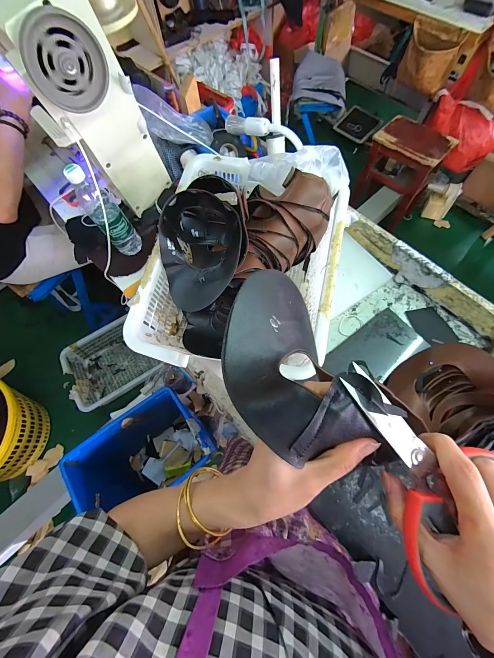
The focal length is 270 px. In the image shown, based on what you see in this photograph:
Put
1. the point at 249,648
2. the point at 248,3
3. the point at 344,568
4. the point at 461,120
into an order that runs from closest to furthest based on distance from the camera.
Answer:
the point at 249,648 → the point at 344,568 → the point at 461,120 → the point at 248,3

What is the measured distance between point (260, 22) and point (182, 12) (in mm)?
522

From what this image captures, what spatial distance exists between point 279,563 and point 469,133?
2.075 metres

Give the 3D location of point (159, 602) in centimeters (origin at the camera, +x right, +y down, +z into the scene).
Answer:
(-6.1, 18.9, 18.9)

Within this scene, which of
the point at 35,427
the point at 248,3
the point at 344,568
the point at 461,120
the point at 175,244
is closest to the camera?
the point at 344,568

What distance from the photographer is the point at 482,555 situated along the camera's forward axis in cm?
15.6

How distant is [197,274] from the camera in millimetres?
515

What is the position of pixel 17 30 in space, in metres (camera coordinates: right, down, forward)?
(-0.323, -0.421, 0.386)

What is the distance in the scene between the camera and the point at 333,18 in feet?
5.914

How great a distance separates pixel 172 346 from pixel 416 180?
1.542 meters

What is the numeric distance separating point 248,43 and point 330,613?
8.848ft

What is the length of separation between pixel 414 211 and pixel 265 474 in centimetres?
211.3

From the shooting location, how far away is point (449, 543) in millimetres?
177

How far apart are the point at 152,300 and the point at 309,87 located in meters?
1.690

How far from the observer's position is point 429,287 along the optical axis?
63.4 cm

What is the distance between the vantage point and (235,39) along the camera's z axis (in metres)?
1.927

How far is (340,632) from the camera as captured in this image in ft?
0.710

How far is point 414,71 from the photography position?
1381 mm

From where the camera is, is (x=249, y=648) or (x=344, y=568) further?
(x=344, y=568)

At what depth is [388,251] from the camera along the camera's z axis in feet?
2.160

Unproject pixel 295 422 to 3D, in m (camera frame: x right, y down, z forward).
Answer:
(0.032, 0.062, 0.182)

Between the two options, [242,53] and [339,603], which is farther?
[242,53]
